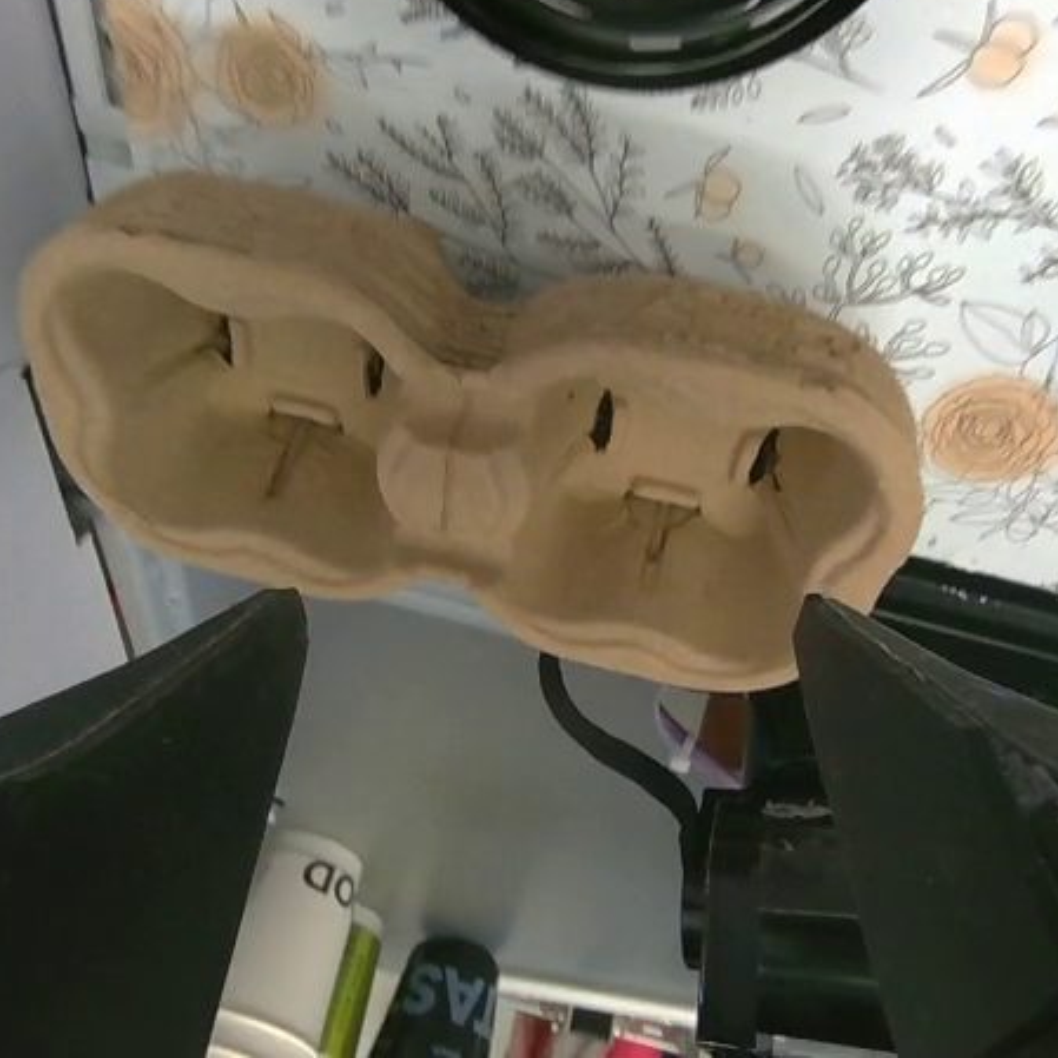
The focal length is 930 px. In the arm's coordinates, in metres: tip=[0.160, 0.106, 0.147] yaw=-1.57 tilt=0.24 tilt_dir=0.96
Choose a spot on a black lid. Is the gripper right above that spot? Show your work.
Black lid: pixel (620, 8)
Where the gripper would land: (616, 381)
Gap right in the picture ≈ 0.000 m
Gap up in the picture ≈ 0.076 m
Picture right, in the arm's axes = (cos(yaw), sin(yaw)) = (cos(-1.57), sin(-1.57)) = (0.001, -1.000)
Picture up, in the arm's axes = (-sin(yaw), cos(yaw)) = (1.000, 0.001)
Move = gap right * picture right + gap up * picture up = 0.000 * (0.001, -1.000) + 0.076 * (1.000, 0.001) = (0.076, 0.000) m
Target = tip + move = (0.160, 0.106) + (0.076, 0.000) = (0.236, 0.106) m
Length of the move = sqrt(0.076^2 + 0.000^2) = 0.076 m
Lined up (within 0.02 m)? 0.076 >= 0.02, so no
